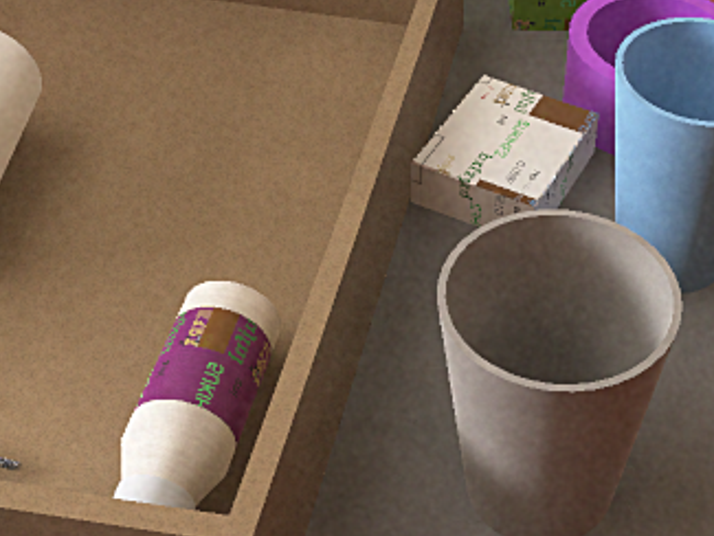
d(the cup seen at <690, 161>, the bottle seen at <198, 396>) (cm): 22.2
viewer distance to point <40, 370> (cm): 60.5
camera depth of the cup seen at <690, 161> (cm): 55.3
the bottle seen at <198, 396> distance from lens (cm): 53.9
